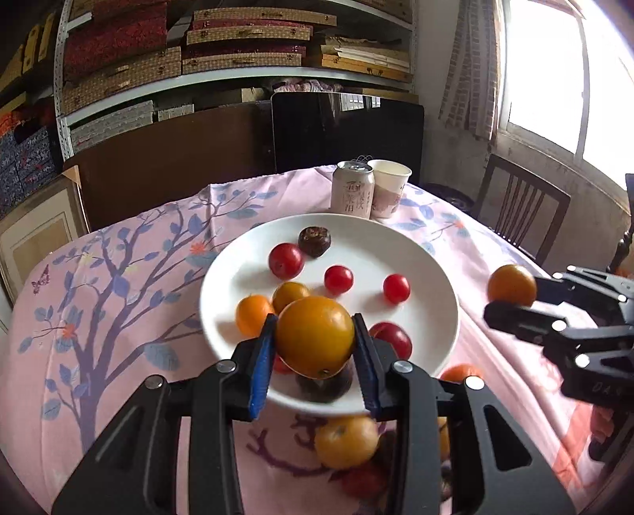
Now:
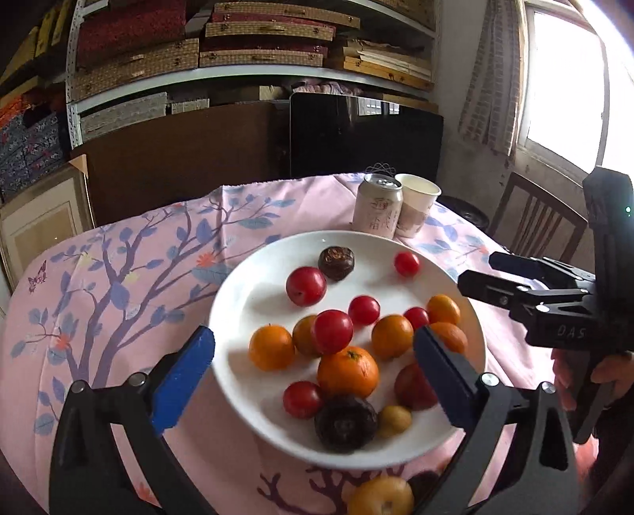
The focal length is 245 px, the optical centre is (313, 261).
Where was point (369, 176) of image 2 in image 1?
[343, 164]
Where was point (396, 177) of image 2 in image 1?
[369, 163]
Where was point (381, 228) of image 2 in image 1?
[356, 209]
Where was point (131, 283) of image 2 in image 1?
[131, 274]
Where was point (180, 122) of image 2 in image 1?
[167, 128]
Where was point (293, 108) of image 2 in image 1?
[274, 107]
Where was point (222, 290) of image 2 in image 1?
[209, 271]
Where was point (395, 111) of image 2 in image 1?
[377, 104]
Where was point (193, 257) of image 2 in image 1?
[186, 247]
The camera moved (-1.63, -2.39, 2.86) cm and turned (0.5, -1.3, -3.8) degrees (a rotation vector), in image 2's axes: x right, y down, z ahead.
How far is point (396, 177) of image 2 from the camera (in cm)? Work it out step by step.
Same point in image 1: (369, 163)
Lens distortion: too large to triangulate
Depth: about 34.2 cm
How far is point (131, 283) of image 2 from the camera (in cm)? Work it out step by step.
Same point in image 1: (131, 274)
Lens distortion: too large to triangulate
Depth: about 24.5 cm
